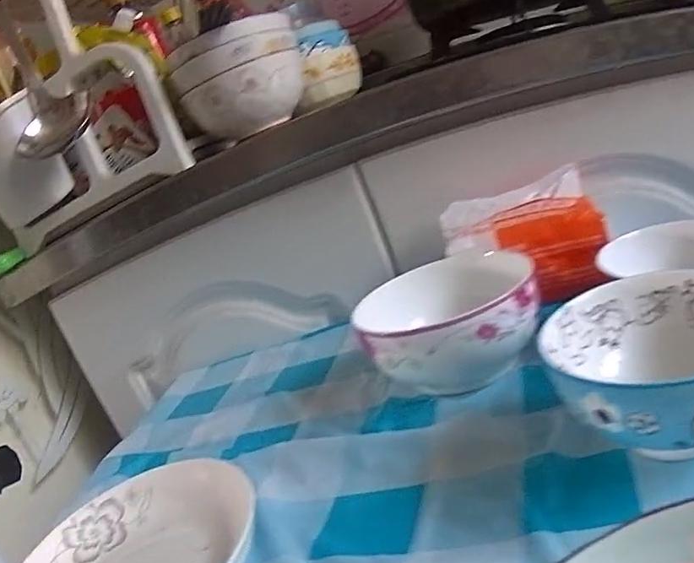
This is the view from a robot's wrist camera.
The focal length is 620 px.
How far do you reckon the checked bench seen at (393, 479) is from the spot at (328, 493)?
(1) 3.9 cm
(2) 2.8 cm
(1) 3.9 cm

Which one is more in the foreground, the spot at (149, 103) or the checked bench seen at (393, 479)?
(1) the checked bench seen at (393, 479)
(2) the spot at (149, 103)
(1) the checked bench seen at (393, 479)

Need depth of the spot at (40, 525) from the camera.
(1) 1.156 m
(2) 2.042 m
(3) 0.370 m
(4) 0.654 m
(4) 0.654 m

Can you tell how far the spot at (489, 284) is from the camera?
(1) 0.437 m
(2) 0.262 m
(1) 0.437 m

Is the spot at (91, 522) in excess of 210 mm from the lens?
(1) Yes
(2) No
(1) Yes

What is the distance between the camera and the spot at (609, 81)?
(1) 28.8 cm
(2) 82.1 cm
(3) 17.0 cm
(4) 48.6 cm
(4) 48.6 cm

